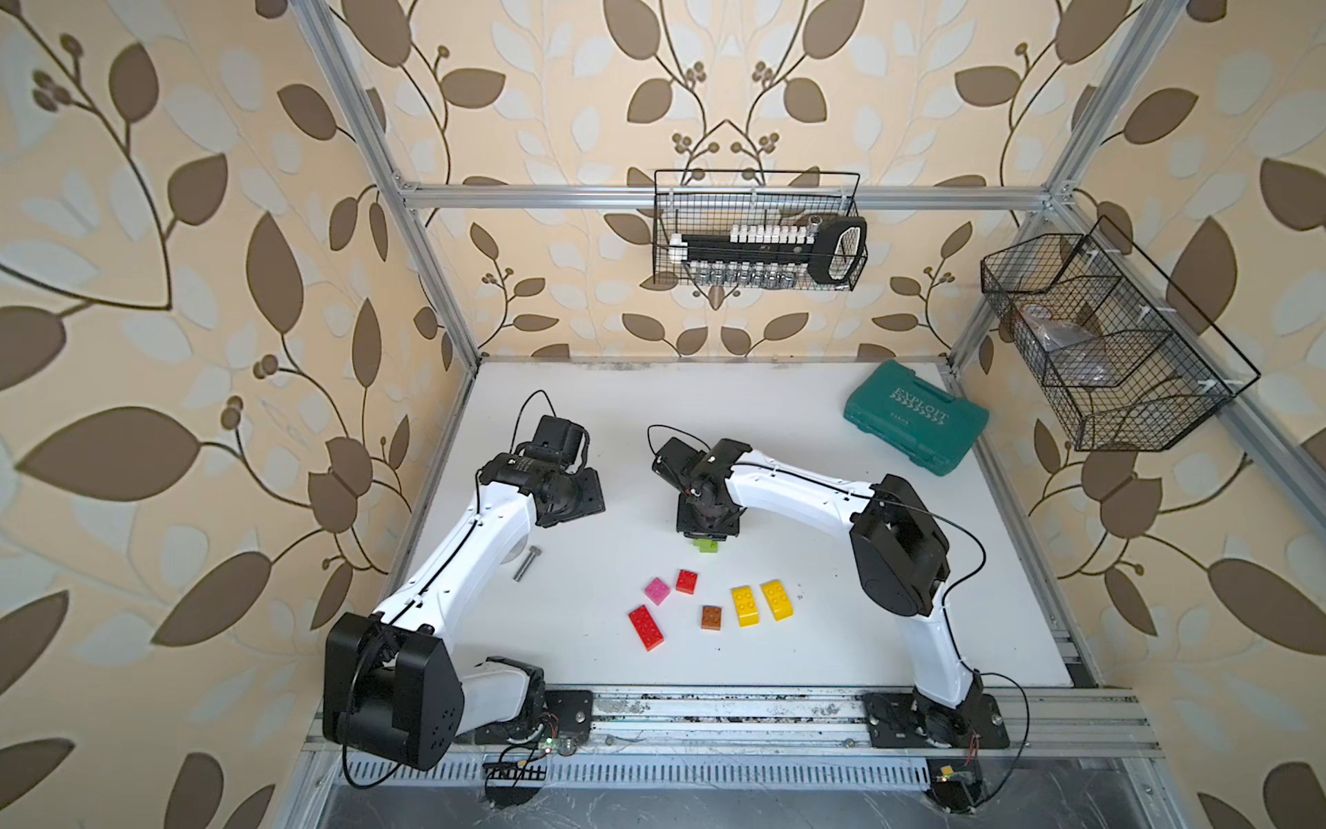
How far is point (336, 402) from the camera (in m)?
0.799
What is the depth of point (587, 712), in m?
0.757
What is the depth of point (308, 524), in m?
0.751
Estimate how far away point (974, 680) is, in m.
0.648
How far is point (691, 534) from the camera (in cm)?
81.6
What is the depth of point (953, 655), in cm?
60.6
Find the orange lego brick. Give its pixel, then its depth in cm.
(710, 616), 83.5 cm
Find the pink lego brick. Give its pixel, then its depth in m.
(657, 591), 0.865 m
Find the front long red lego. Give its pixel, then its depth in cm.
(644, 625), 82.9 cm
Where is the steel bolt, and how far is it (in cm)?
(532, 551), 91.5 cm
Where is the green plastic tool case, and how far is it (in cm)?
(920, 421), 105.1 cm
